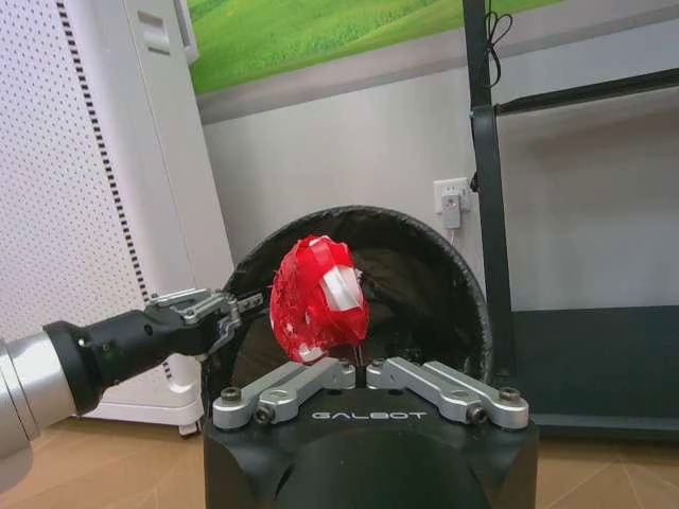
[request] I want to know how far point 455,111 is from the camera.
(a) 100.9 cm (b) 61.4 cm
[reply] a
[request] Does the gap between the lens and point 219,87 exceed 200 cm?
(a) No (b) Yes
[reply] a
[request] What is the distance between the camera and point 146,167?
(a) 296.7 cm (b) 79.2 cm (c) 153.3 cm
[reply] b
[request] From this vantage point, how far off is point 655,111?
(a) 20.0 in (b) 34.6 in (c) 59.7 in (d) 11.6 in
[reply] b
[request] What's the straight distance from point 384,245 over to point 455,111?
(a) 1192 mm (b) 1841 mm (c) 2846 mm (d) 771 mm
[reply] d
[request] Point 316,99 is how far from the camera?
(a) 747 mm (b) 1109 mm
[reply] b
